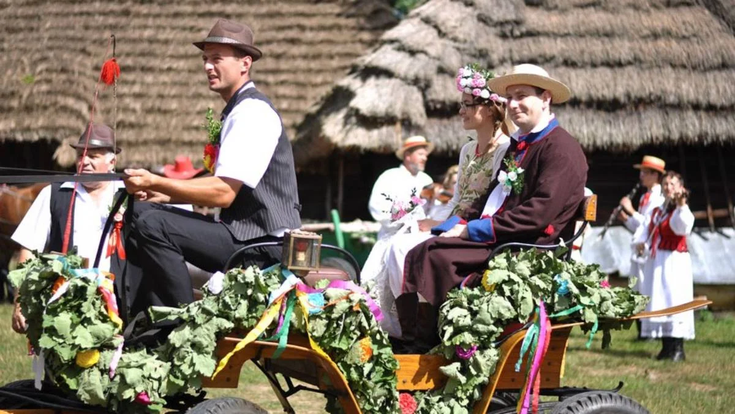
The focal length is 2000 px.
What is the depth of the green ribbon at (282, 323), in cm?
854.7
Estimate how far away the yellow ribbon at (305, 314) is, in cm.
868.7
